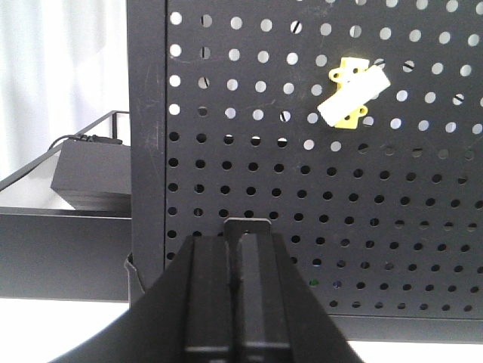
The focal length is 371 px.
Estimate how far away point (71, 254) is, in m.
0.27
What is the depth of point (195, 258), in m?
0.10
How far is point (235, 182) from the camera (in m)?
0.22
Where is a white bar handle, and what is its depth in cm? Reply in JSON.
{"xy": [352, 95], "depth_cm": 19.3}
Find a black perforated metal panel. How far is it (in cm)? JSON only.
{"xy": [147, 114], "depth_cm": 20.8}
